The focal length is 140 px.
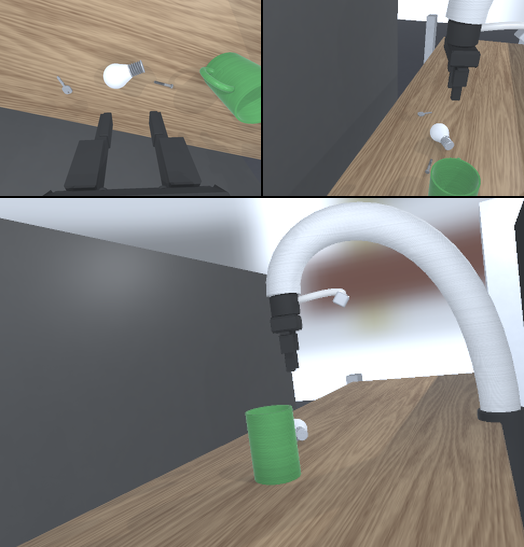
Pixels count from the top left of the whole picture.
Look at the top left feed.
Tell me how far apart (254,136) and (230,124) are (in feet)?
0.325

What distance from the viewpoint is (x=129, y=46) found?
0.274m

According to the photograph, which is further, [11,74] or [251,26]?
[11,74]

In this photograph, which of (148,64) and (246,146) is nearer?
(148,64)

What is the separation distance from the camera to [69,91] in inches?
13.01

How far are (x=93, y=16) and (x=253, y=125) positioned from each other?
47.2 cm

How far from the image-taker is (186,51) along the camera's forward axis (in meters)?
0.279

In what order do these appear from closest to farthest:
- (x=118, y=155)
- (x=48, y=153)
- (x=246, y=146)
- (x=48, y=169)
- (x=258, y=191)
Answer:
1. (x=246, y=146)
2. (x=48, y=169)
3. (x=48, y=153)
4. (x=118, y=155)
5. (x=258, y=191)

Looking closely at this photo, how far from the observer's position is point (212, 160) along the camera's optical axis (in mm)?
854

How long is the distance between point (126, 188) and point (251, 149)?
47.5 cm

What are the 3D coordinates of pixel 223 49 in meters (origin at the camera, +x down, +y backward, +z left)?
(-0.094, -0.276, -0.178)

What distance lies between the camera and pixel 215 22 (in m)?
0.249

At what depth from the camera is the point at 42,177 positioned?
54.5 cm

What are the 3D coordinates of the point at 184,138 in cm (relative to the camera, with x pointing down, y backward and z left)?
(11.8, -42.2, -15.9)

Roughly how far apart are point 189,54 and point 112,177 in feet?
1.890

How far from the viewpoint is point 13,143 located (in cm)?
61.8

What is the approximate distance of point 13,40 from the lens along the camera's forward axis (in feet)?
0.888
